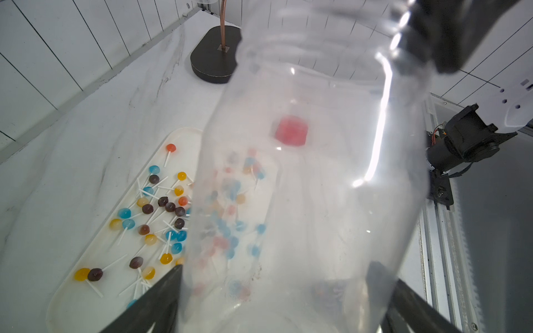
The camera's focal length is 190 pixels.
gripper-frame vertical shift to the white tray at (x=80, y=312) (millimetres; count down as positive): 153
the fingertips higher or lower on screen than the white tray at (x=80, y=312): higher
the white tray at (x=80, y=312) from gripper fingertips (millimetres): 282
